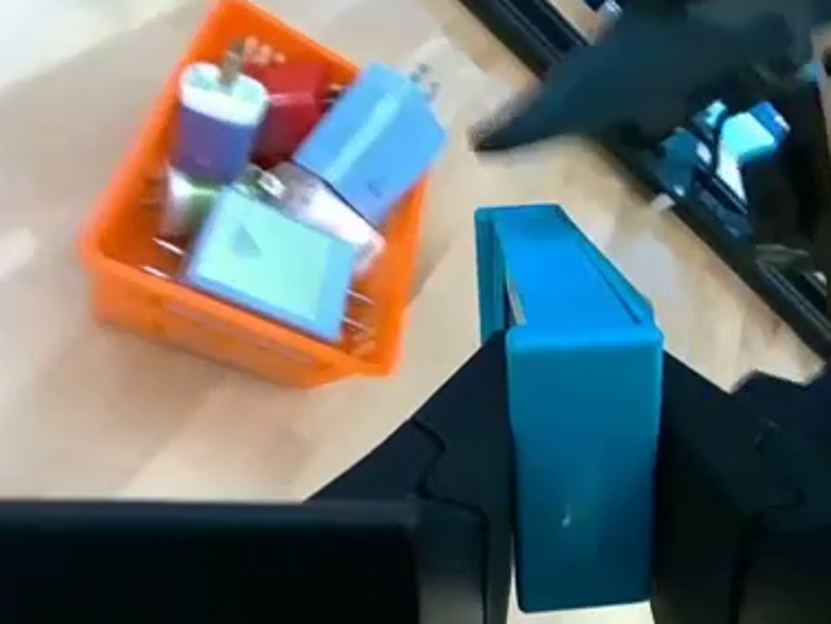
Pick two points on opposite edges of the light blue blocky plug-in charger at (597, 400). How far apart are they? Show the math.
Real size ≈ 1.6 cm
Edge pixels: (510, 410), (659, 394)
Size in the image = √((659 - 510)² + (410 - 394)²) = 150 px
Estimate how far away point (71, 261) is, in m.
0.269
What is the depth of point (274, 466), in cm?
27.9
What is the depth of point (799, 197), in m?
0.179
